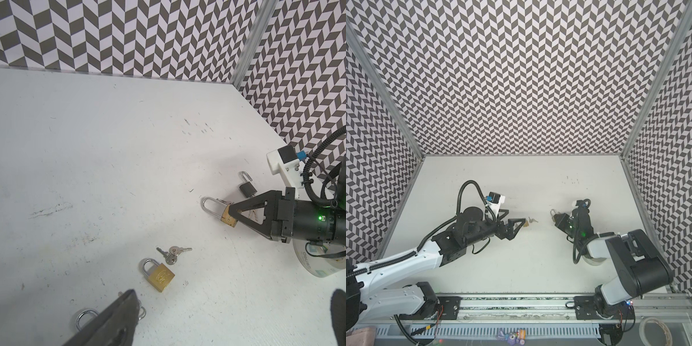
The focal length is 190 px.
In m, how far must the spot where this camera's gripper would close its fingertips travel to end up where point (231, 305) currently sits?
0.206

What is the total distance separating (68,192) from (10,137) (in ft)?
0.381

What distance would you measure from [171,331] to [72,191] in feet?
0.713

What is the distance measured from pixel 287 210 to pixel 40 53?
1.737 feet

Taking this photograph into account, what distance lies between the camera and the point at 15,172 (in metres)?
0.324

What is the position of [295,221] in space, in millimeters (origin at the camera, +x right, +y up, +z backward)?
(160, -60, -220)

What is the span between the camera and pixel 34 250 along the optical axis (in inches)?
10.44

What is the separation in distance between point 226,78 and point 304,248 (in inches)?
24.93

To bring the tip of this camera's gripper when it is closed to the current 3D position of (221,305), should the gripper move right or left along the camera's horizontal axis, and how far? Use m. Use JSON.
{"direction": "right", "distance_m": 0.037}

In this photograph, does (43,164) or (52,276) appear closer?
(52,276)

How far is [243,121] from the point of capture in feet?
1.861

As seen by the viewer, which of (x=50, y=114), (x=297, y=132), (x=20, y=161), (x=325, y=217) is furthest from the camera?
(x=297, y=132)

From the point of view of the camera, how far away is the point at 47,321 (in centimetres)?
22.4

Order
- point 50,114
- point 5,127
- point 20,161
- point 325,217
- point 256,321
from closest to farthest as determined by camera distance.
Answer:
point 325,217, point 256,321, point 20,161, point 5,127, point 50,114

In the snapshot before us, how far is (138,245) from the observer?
0.284 metres

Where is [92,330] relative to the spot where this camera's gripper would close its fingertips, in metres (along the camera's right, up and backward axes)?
(-0.052, 0.010, 0.016)

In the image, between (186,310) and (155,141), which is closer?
(186,310)

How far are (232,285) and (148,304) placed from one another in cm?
11.7

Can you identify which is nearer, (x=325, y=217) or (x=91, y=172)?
(x=325, y=217)

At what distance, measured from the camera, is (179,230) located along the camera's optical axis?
0.308 meters

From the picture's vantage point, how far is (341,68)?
1.472 feet

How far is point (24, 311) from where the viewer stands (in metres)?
0.228

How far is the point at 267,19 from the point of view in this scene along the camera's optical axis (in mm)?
596

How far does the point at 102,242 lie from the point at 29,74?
1.101 feet

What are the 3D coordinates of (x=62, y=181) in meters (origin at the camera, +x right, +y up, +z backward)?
(-0.144, -0.015, -0.326)

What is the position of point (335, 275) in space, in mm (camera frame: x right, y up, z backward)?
(319, -192, -301)

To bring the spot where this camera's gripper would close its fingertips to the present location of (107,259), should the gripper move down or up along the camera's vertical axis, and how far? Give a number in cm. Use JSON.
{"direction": "down", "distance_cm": 4.4}
